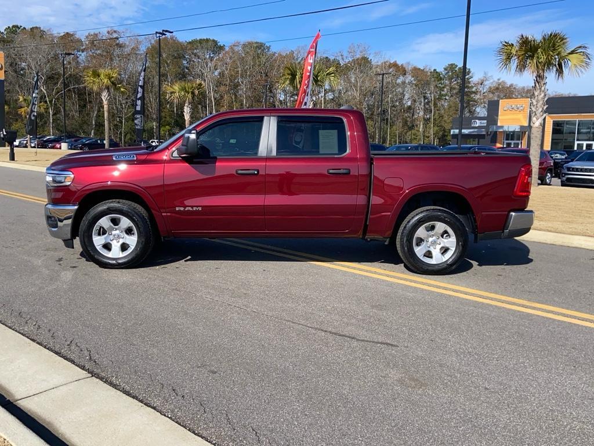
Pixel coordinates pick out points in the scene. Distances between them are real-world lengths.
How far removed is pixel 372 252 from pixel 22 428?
553 centimetres

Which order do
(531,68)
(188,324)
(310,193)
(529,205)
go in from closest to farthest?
(188,324) < (310,193) < (529,205) < (531,68)

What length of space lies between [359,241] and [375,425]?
5394 mm

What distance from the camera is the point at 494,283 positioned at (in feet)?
20.3

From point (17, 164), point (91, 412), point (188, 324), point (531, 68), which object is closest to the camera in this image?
point (91, 412)

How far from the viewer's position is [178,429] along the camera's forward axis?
3.05 m

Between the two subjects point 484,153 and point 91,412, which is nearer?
point 91,412

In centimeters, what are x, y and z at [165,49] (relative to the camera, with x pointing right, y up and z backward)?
(-1892, 2483, -7525)

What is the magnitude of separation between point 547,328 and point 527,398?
4.83 ft

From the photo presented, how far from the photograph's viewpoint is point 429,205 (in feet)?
22.1

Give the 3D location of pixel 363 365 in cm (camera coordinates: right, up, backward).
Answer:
(50, -107, -395)

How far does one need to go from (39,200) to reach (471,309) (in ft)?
34.9

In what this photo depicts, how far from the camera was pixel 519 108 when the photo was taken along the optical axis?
5822 cm

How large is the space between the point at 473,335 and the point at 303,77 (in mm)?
14809

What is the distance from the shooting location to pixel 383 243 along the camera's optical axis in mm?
8344

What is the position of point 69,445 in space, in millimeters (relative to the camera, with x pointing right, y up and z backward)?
(-1250, -1218, -2881)

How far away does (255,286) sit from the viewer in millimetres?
5902

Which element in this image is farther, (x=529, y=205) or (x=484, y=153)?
(x=529, y=205)

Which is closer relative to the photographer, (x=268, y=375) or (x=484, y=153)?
(x=268, y=375)

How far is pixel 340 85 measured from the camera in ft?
231

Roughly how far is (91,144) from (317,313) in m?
49.8

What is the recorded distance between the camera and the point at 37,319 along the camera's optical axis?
15.6 ft

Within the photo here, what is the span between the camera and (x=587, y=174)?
1977 centimetres
